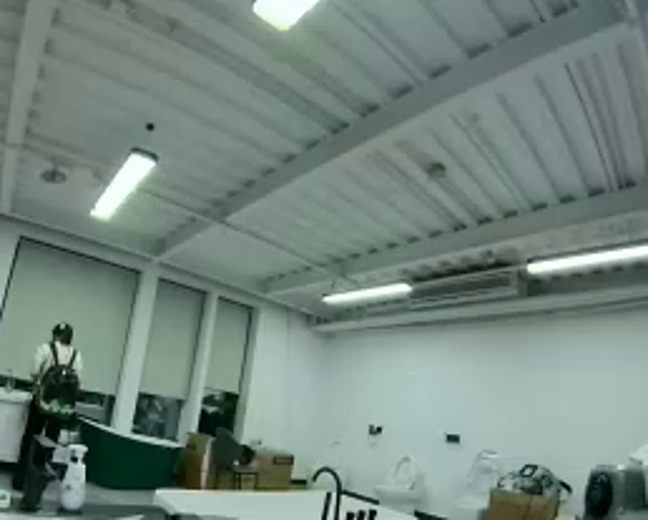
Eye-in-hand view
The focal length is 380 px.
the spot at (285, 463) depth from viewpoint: 4566 mm.
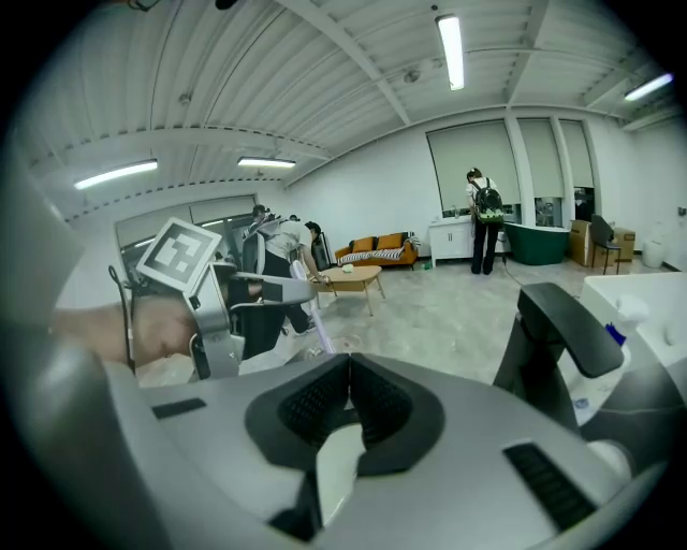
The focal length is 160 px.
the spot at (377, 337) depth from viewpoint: 1421 mm.
